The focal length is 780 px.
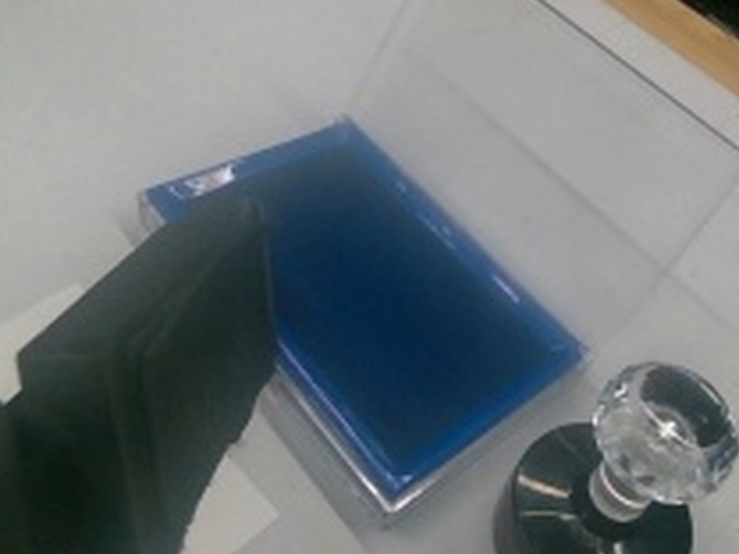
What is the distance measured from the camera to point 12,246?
0.268 m

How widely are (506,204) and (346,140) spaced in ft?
0.219

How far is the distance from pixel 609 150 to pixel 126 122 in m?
0.185

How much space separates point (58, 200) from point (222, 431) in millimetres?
220

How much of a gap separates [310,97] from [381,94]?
1.82 inches

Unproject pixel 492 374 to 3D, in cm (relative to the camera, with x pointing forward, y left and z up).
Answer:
(24.2, -3.9, -3.1)

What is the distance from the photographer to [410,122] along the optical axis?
1.002 feet

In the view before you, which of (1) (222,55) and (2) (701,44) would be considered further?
(2) (701,44)

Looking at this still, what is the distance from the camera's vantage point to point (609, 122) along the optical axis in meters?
0.245

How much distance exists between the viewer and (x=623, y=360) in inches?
10.68

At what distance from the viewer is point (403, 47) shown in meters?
0.291

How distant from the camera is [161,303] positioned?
7.5 cm

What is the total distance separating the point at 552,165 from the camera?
0.268 meters

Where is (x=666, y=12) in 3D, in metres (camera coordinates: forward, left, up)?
(0.486, -0.199, 0.178)

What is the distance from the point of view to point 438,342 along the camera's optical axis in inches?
9.74

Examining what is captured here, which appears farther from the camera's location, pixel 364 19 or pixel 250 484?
pixel 364 19

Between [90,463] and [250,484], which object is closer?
[90,463]
